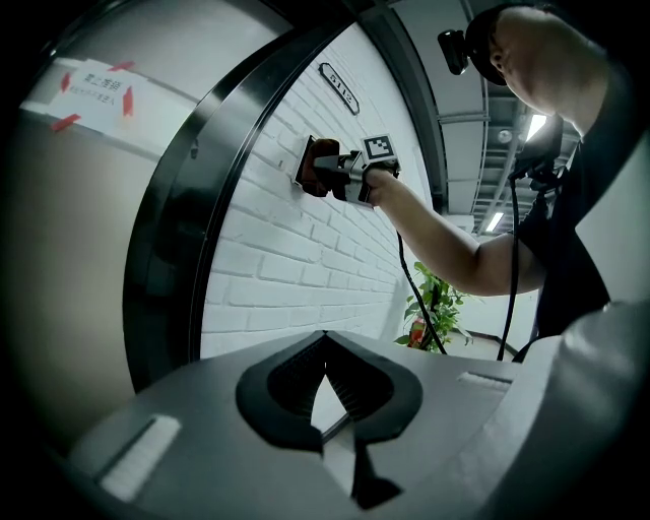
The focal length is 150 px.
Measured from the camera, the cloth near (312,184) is 33.7 cm away.
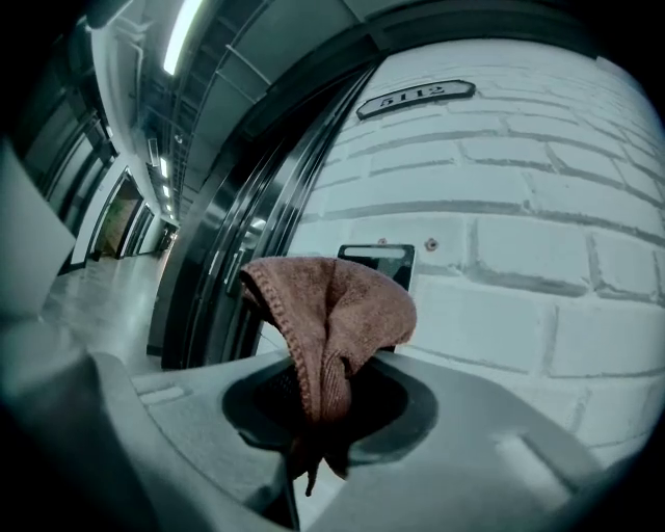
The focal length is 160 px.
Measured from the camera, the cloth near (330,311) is 8.2 cm away.
